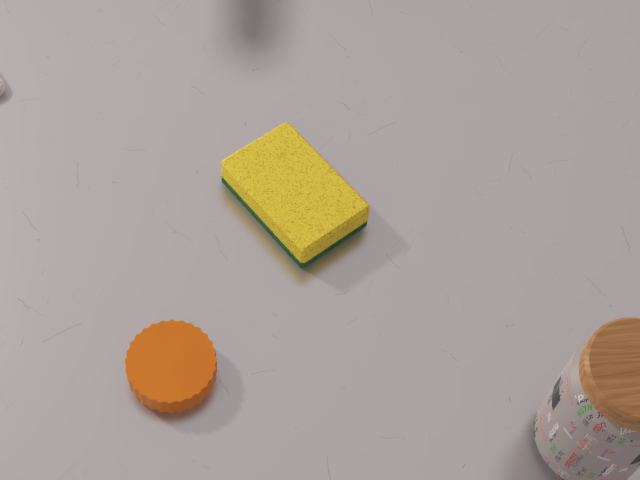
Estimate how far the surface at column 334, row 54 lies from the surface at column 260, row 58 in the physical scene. Close to 5.8 centimetres.
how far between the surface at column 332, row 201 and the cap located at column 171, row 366 The distance is about 15.9 centimetres.
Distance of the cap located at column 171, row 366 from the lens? 64.3 centimetres, roughly.
